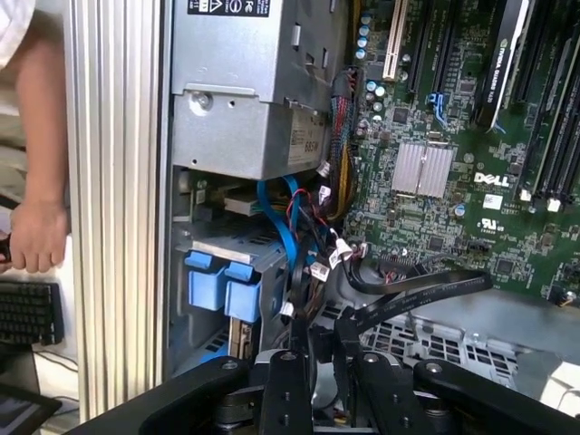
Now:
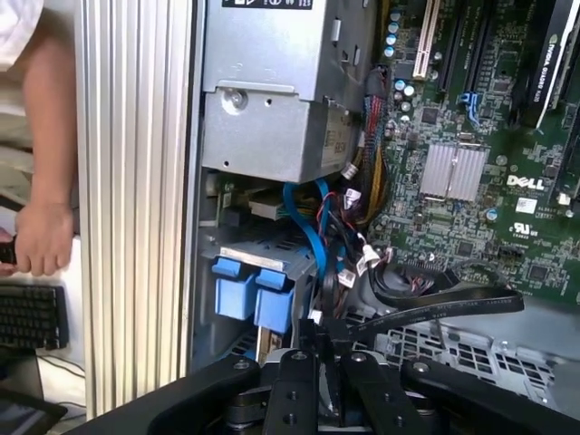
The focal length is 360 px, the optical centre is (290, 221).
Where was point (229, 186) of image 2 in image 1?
[202, 183]
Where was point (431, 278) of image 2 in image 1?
[404, 272]
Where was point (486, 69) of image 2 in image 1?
[452, 70]
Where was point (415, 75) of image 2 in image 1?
[385, 76]
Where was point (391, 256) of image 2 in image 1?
[366, 251]
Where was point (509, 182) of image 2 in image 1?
[476, 179]
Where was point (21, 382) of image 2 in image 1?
[18, 377]
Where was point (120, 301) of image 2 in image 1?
[111, 296]
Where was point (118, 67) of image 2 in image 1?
[105, 69]
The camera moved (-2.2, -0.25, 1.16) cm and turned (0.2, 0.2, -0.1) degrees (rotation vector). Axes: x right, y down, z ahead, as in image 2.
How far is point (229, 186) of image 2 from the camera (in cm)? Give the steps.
Same point in image 1: (202, 183)
Lens distortion: small
With the camera's turn undone = (202, 183) rotated by (-0.2, -0.2, 0.1) degrees = (201, 184)
Shift in x = 201 - 229 = -28 px
Pixels from centre = 201 - 290 = -89 px
Depth = (focal length · move right - pixels from centre · move ahead) / shift = (360 · (-2.2) - (-89) · 1.16) / (-28) = (-792 - (-103.24)) / (-28) = -688.76 / (-28) = 24.6 cm
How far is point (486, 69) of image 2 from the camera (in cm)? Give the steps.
Same point in image 1: (452, 70)
Lens distortion: small
With the camera's turn undone = (452, 70) rotated by (-0.2, -0.2, 0.1) degrees = (451, 72)
Shift in x = 451 - 486 = -35 px
Pixels from centre = 451 - 290 = 161 px
Depth = (focal length · move right - pixels from centre · move ahead) / shift = (360 · (-2.2) - 161 · 1.16) / (-35) = (-792 - 186.76) / (-35) = -978.76 / (-35) = 28.0 cm
